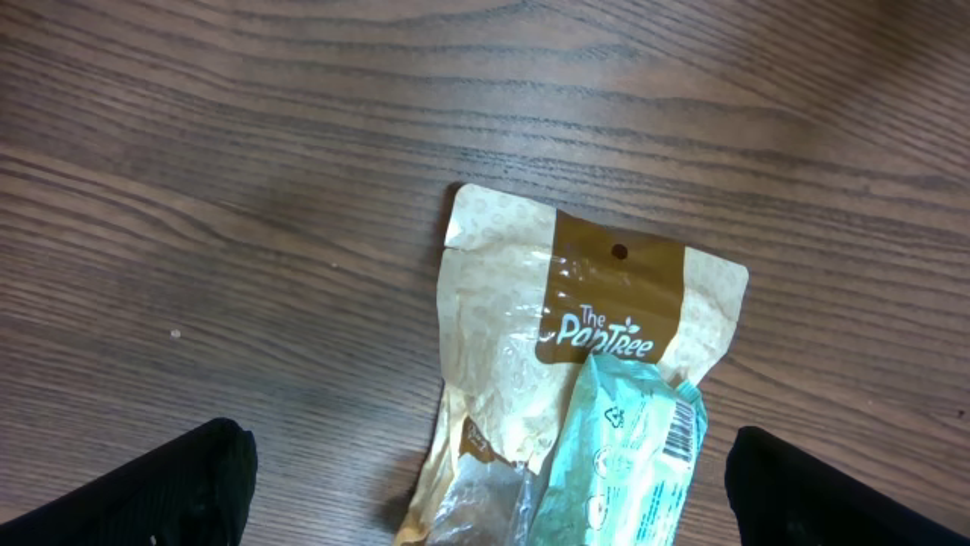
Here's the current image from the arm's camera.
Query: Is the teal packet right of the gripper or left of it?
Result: right
